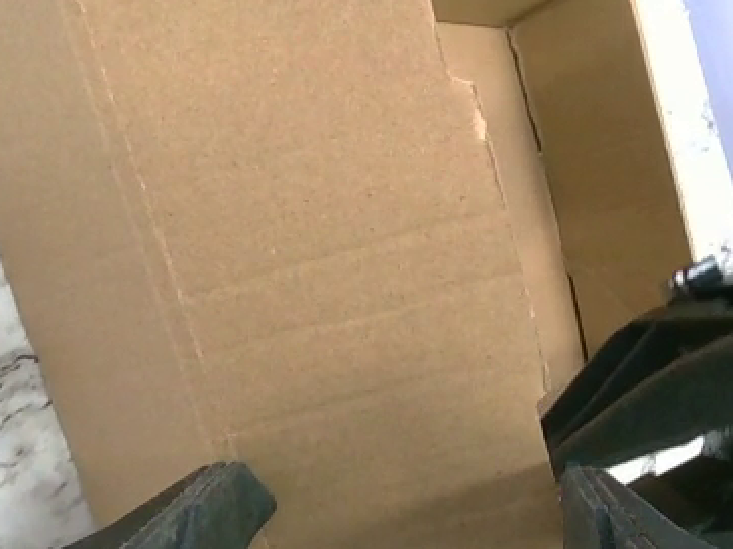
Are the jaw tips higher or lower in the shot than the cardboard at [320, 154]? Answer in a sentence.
In the shot, the jaw tips appear lower than the cardboard at [320, 154].

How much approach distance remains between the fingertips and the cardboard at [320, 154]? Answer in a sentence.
The approach depth from the fingertips to the cardboard at [320, 154] is about 1.6 inches.

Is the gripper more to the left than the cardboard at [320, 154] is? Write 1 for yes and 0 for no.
0

